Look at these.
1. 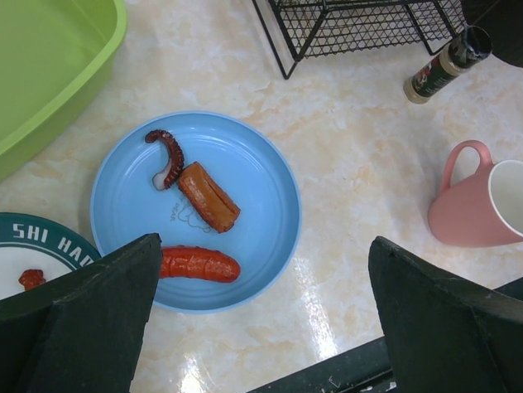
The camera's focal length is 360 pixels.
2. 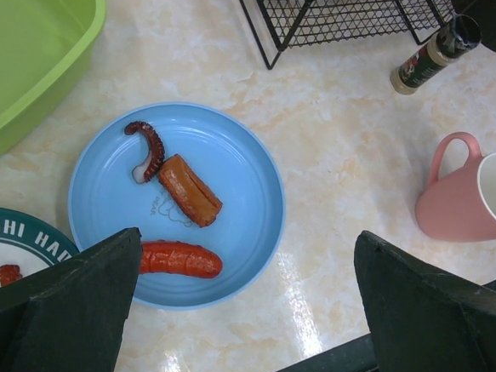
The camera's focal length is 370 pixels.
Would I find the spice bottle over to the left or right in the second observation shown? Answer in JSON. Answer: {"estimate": "right"}
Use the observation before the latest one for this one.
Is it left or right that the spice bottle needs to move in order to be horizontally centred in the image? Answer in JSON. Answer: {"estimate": "left"}
